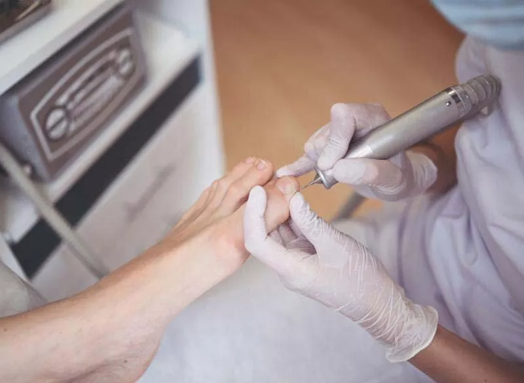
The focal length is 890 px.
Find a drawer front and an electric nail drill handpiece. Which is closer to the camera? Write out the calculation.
Drawer front: at (137, 204), depth ≈ 94.2 cm
Electric nail drill handpiece: at (422, 122), depth ≈ 66.6 cm
Depths: 66.6 < 94.2
Closer: electric nail drill handpiece
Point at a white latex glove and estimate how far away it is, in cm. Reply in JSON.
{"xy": [339, 276], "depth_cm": 66.3}
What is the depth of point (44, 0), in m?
0.707
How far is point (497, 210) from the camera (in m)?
0.684
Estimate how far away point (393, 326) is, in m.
0.667
